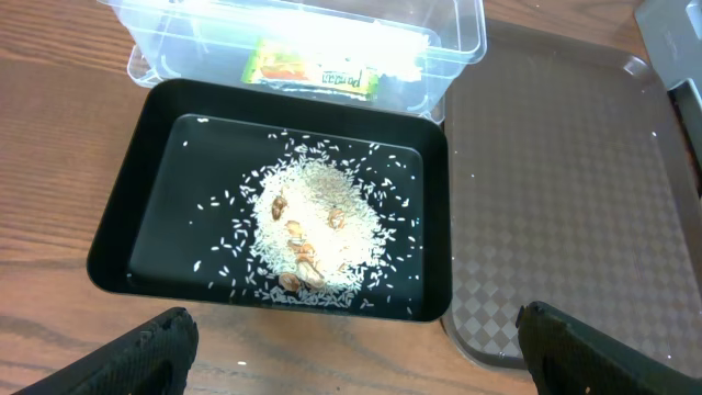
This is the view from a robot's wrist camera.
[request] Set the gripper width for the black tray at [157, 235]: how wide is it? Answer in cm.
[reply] 18.6
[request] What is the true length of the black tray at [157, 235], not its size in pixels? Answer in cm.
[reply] 27.2
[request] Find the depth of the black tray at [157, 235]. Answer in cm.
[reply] 29.7
